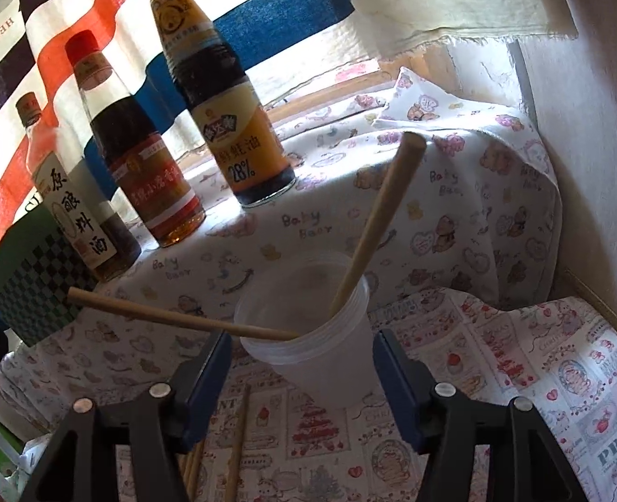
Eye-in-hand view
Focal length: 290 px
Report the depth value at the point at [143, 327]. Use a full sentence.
The point at [143, 327] is at a depth of 10.8 inches.

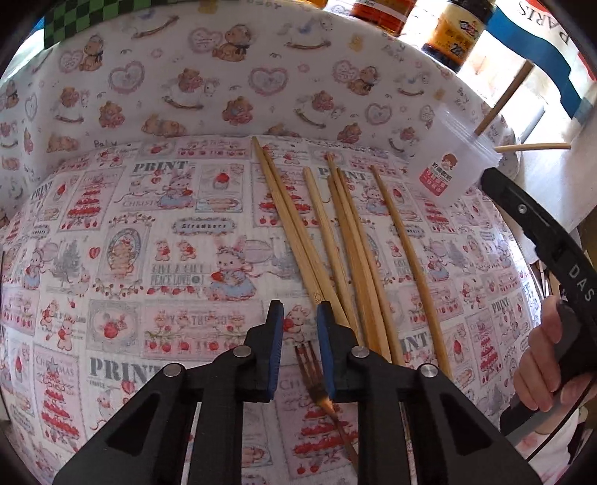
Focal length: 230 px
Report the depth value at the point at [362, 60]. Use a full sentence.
The point at [362, 60] is at a depth of 6.2 inches.

